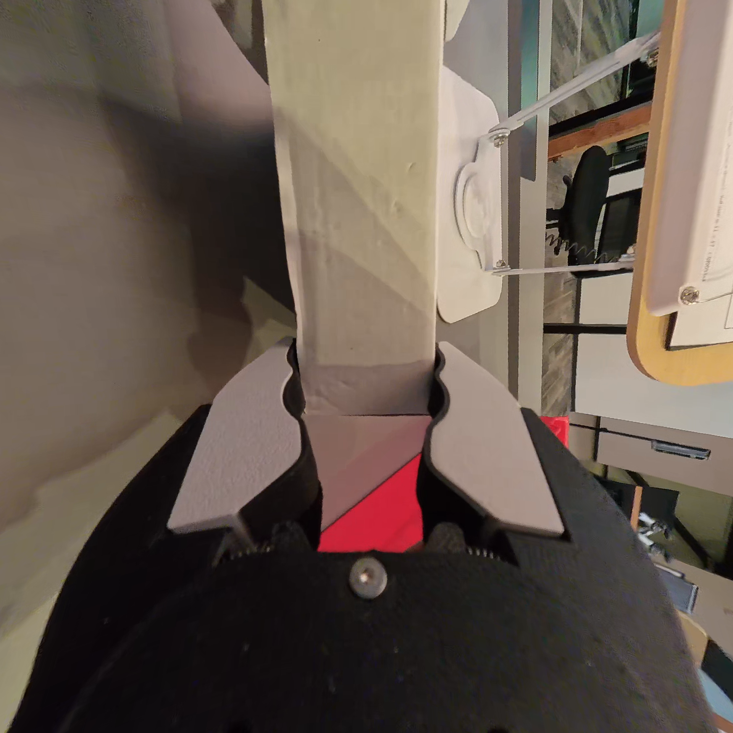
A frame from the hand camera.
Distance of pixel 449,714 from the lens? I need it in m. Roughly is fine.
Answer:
0.04 m
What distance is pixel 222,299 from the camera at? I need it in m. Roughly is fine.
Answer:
0.16 m
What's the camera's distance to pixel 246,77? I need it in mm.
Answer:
156 mm
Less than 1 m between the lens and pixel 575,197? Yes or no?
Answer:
No
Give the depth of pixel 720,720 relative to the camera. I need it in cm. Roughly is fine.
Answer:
177 cm
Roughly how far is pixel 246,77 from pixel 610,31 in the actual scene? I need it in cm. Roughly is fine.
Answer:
625 cm
